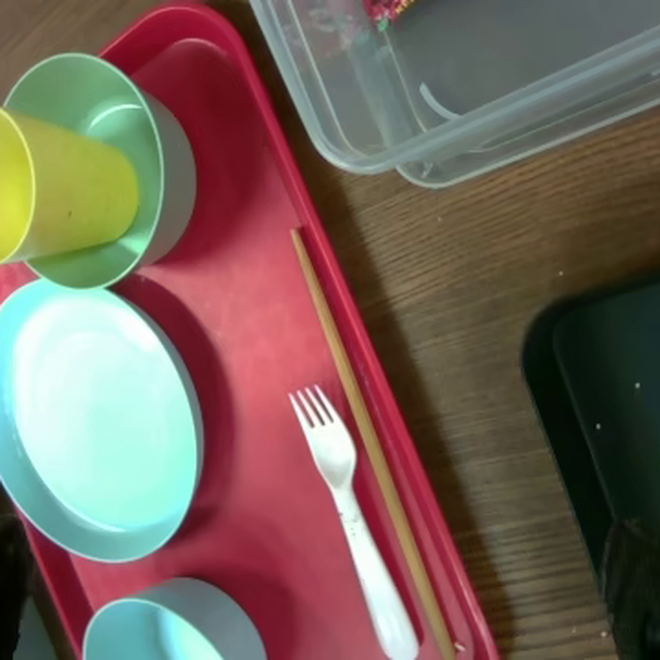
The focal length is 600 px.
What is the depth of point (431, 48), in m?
0.27
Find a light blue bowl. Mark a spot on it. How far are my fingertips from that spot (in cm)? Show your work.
Where the fingertips would meet: at (314, 546), depth ≈ 9.5 cm
Light blue bowl: at (197, 629), depth ≈ 32.9 cm
Ahead = object depth - fingertip depth = 32.9 - 9.5 = 23.4 cm
Right of the fingertips ≈ -6.6 cm
Down from the fingertips ≈ 13.3 cm
Distance = √(ahead² + right² + down²) = √(23.4² + (-6.6)² + 13.3²) = 27.7 cm
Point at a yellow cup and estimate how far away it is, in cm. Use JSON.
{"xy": [33, 186], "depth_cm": 26.3}
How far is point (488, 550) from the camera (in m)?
0.29
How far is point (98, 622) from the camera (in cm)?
35.6
